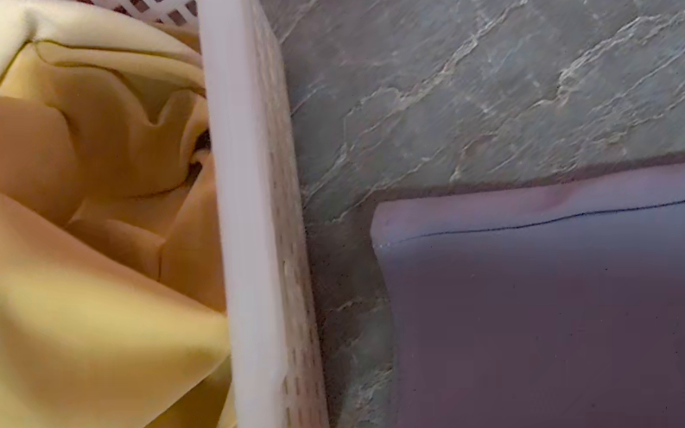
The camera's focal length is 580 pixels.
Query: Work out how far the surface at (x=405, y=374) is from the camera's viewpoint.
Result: Close to 23.6 cm.
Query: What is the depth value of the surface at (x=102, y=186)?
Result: 27.2 cm or so.
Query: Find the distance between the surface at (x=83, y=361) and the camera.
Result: It's roughly 14.9 cm from the lens.
